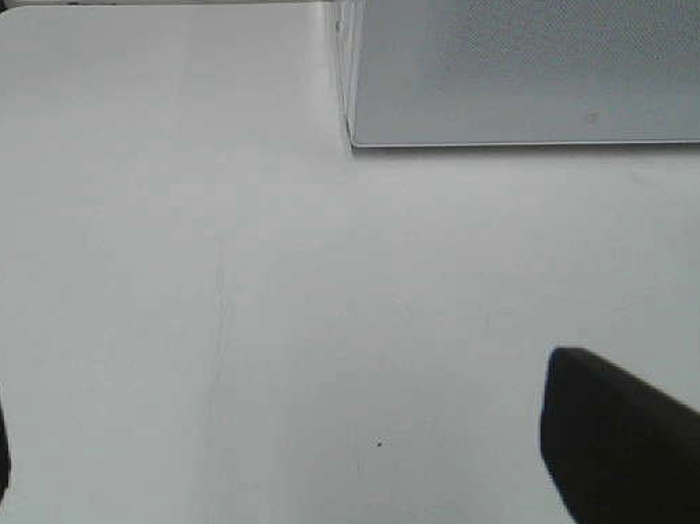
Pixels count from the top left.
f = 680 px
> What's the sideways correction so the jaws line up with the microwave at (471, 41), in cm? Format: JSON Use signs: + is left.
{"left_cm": -13.6}
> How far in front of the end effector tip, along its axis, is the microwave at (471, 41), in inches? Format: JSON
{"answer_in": 14.8}
